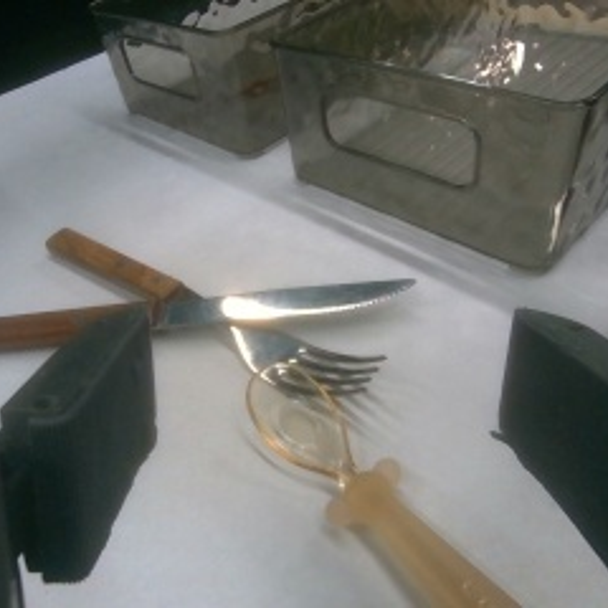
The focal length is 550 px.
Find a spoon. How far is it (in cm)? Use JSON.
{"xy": [300, 421], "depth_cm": 19.9}
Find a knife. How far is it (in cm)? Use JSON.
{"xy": [39, 330], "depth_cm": 24.0}
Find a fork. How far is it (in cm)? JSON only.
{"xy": [340, 371], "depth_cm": 20.9}
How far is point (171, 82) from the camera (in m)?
0.35
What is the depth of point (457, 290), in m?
0.23
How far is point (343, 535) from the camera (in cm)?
16.7
